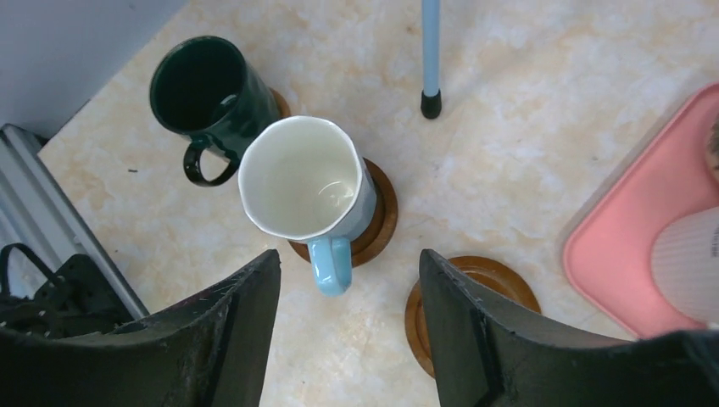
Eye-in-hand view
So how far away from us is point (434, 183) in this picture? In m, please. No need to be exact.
0.34
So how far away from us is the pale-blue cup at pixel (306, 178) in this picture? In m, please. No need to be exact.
0.31
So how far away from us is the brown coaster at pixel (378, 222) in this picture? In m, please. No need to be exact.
0.33
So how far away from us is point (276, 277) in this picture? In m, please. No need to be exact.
0.14
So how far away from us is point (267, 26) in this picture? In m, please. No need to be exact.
0.41
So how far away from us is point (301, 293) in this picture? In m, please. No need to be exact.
0.34
